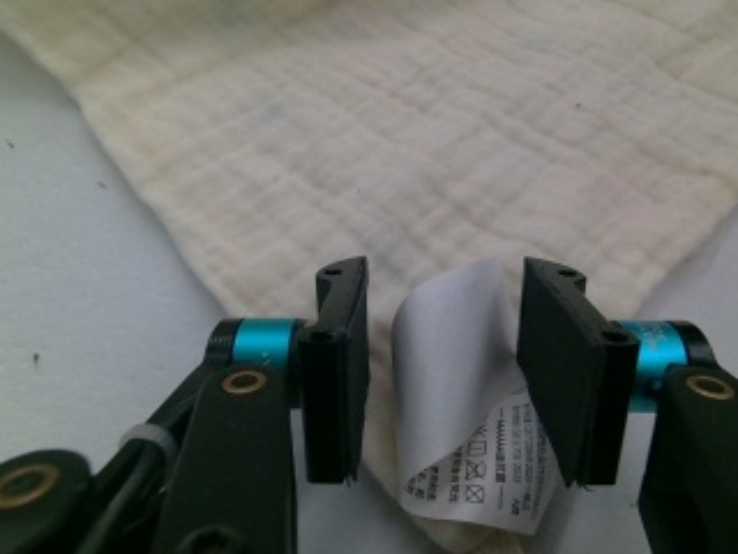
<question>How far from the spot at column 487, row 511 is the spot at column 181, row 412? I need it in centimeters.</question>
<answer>4.9 centimeters.</answer>
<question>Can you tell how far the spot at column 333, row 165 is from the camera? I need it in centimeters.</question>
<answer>13.7 centimeters.</answer>
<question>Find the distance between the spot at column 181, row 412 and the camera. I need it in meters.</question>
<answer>0.070 meters.</answer>
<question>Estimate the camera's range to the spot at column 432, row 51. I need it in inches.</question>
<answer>6.2 inches.</answer>
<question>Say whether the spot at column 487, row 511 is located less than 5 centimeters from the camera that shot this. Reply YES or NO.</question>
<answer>NO.</answer>
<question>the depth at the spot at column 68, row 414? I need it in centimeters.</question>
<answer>10.7 centimeters.</answer>
